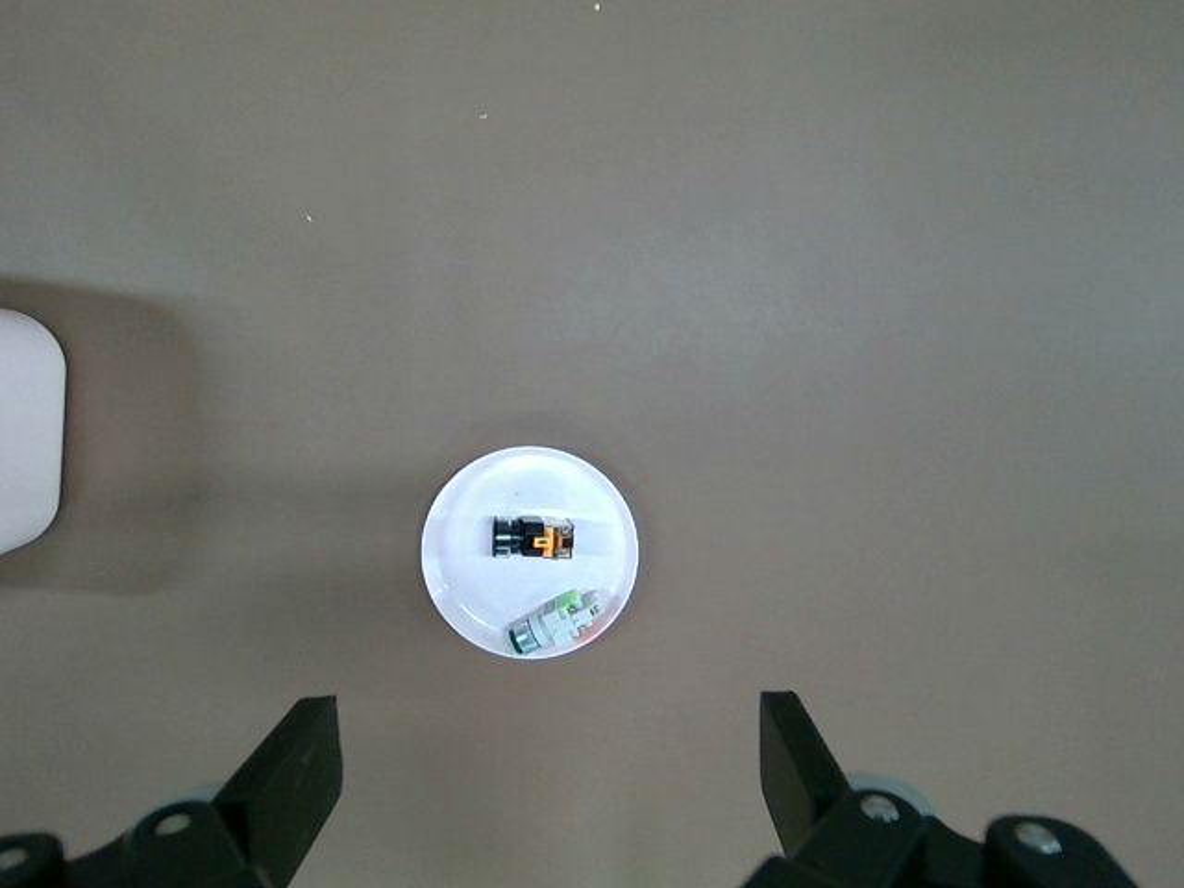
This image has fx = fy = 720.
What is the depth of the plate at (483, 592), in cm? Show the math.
Physical span ~ 18.4 cm
Edge pixels: (422, 552), (637, 552)
Span in the image = 637 - 422 = 215 px
Depth = focal length * physical span / span in the image = 720 * 18.4 / 215 = 61.6 cm
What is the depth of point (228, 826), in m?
0.11
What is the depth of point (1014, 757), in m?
0.66
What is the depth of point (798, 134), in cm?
60.1
